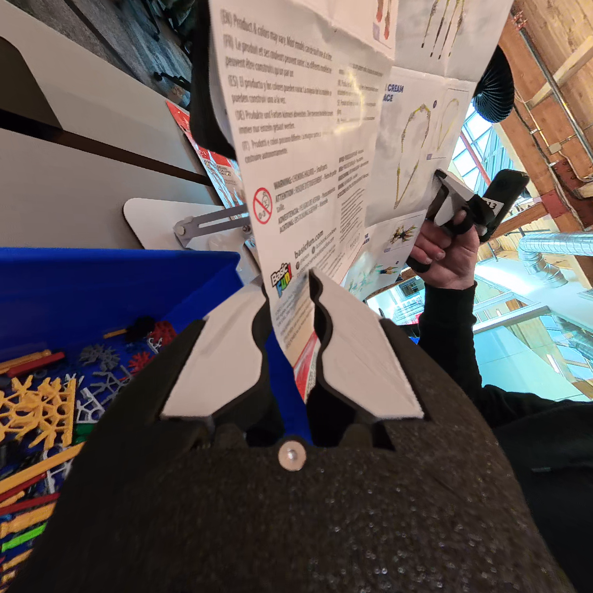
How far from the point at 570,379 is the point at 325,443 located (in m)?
4.927

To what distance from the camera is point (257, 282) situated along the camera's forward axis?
0.117 m

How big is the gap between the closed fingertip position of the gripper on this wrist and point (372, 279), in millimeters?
220

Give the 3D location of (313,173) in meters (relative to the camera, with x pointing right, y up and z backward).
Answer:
(0.009, 0.061, -0.124)

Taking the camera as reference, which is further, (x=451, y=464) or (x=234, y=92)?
(x=234, y=92)

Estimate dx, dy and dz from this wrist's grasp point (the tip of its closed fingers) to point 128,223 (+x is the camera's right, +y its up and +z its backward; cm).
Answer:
(-17.0, 5.8, -10.0)

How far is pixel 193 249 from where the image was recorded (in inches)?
11.95

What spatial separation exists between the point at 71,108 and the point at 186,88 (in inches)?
129.16

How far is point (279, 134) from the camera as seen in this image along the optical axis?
0.312ft

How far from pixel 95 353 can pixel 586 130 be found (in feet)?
15.875

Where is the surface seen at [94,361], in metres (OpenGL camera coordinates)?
(-0.137, -0.044, -0.168)

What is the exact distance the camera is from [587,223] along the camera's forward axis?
124.42 inches

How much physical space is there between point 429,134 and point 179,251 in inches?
11.11

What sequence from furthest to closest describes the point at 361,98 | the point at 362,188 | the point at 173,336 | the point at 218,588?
the point at 173,336 > the point at 362,188 > the point at 361,98 > the point at 218,588

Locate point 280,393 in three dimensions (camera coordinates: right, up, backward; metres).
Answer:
(-0.012, -0.075, -0.191)

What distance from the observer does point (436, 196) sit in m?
0.366

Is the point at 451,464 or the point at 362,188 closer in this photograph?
the point at 451,464

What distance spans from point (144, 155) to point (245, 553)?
0.404 meters

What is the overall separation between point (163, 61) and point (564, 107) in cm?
417.5

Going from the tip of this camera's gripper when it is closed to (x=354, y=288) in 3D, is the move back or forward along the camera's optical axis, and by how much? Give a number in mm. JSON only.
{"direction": "forward", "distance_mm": 150}

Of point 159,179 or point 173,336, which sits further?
point 159,179

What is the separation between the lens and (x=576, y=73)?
8.754 ft

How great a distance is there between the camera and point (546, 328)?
354.8 cm

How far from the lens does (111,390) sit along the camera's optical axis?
6.62 inches

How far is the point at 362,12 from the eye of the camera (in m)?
0.115

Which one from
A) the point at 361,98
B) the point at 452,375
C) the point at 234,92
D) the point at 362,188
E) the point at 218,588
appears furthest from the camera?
the point at 452,375

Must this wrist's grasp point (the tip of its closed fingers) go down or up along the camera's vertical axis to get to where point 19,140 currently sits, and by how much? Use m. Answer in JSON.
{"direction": "up", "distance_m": 0.113}
